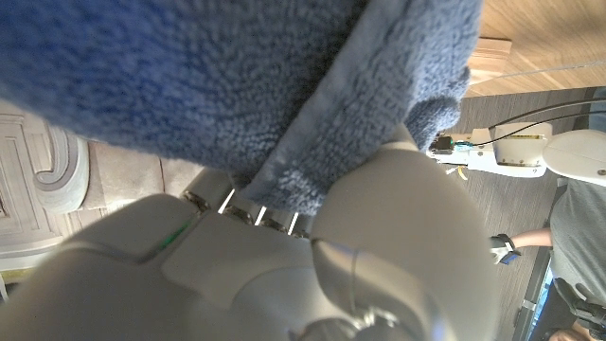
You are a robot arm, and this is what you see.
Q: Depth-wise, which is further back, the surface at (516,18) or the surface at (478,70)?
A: The surface at (478,70).
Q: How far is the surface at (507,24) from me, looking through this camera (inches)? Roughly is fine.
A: 13 inches.
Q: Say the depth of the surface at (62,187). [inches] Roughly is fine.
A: 20 inches.
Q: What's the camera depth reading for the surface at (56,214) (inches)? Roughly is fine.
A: 20 inches.
